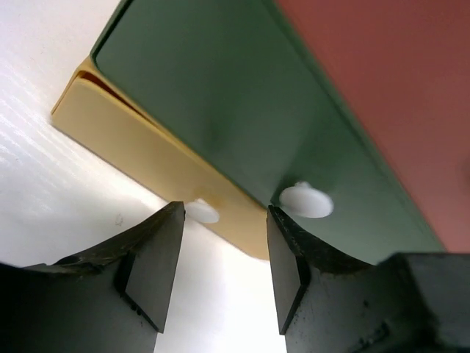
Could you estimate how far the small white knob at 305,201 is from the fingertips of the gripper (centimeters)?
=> 4.3 centimetres
